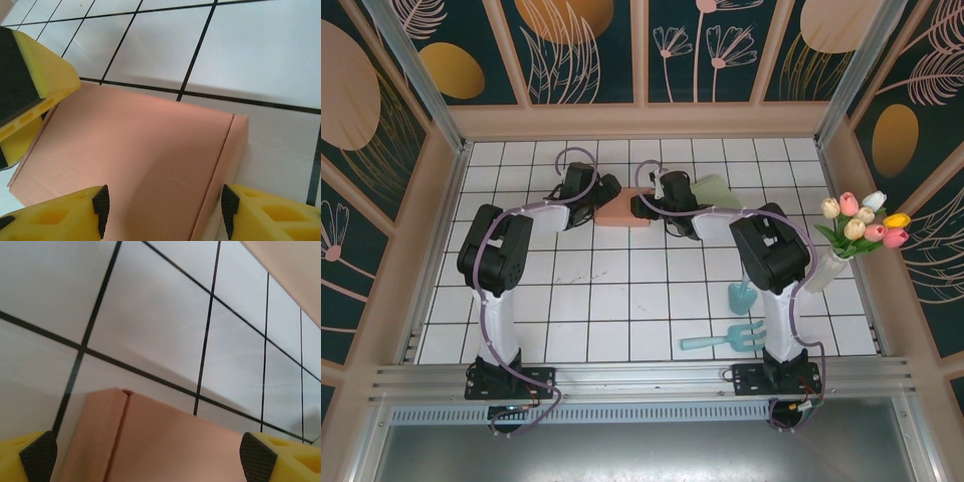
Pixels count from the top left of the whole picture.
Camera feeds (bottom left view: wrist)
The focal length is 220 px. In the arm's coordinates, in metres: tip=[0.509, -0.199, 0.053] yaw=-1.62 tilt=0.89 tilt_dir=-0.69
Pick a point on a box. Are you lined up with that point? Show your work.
Box: at (162, 448)
Spot straight below the gripper: (146, 441)
Error right in the picture ≈ 0.010 m
Error up in the picture ≈ -0.005 m
Picture right, in the arm's axes = (cos(yaw), sin(yaw)) = (cos(-1.62), sin(-1.62)) = (-0.049, -0.999)
Picture up, in the arm's axes = (-sin(yaw), cos(yaw)) = (0.999, -0.049)
Move = error right × picture right + error up × picture up = 0.010 × (-0.049, -0.999) + (-0.005) × (0.999, -0.049) = (-0.005, -0.010) m
Goal = tip + move = (0.509, -0.199) + (-0.005, -0.010) = (0.504, -0.209) m
Length of the move = √((-0.005)² + (-0.010)²) = 0.011 m
Lined up (within 0.02 m)? 0.011 < 0.02, so yes
